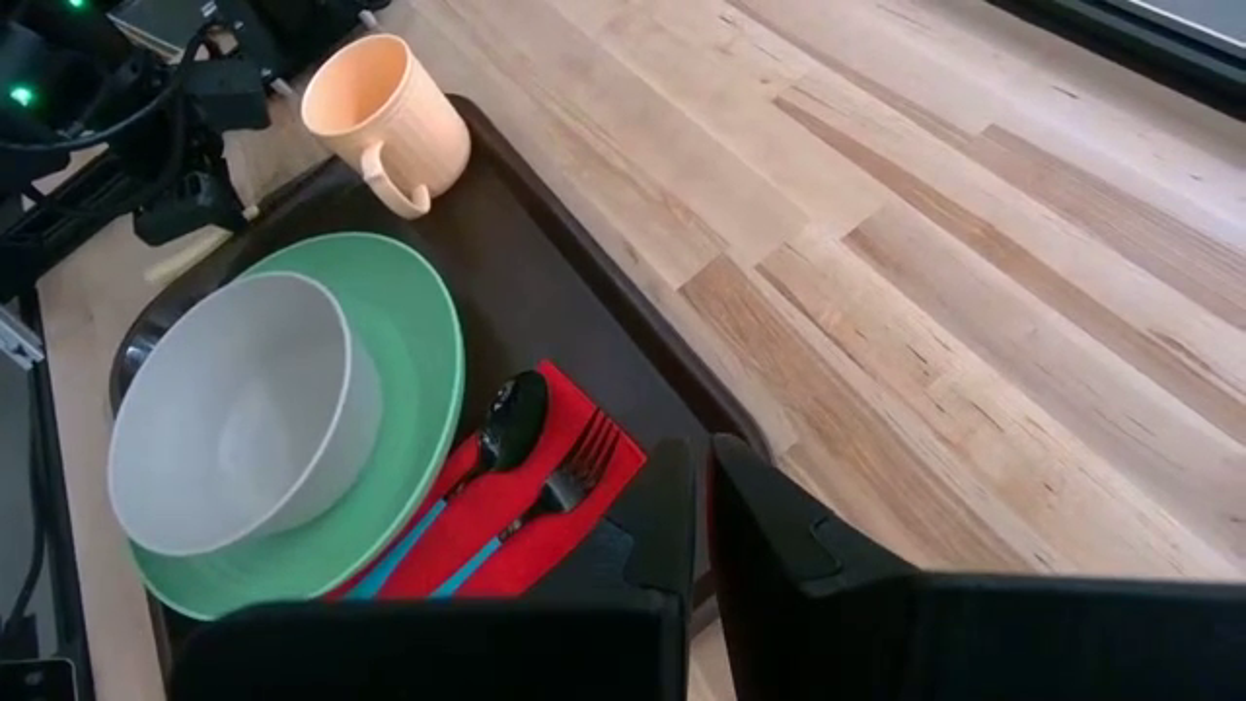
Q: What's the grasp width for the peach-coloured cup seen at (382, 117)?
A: about 3.1 in
